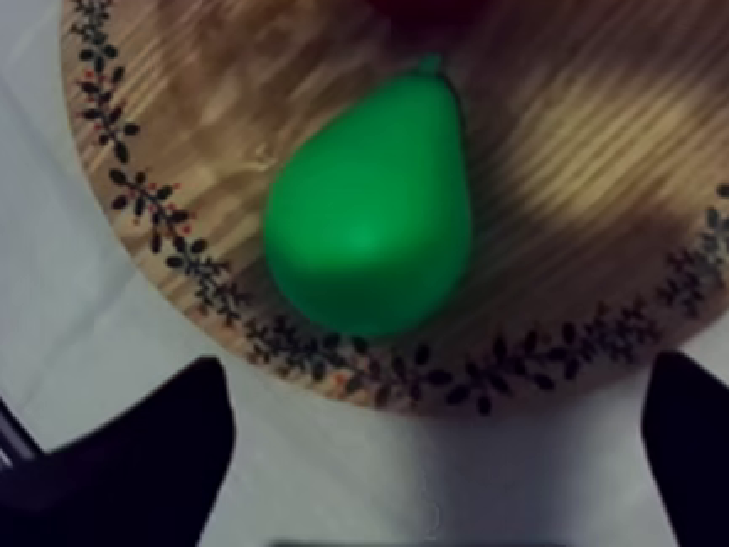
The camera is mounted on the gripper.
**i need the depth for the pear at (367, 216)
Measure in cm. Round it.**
18

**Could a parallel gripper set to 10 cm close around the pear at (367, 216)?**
Yes

